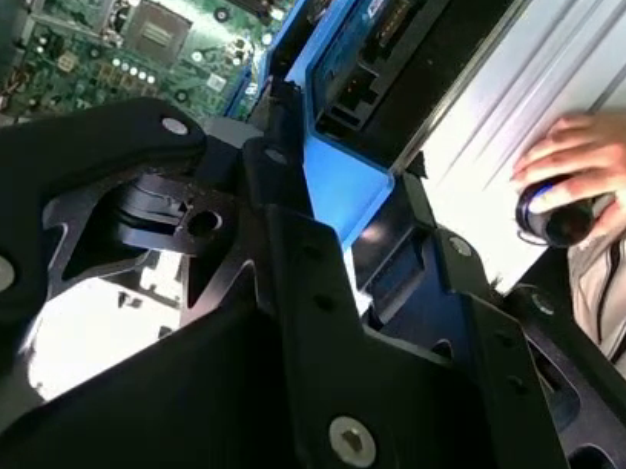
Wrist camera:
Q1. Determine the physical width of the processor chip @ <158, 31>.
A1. 4.1 cm.

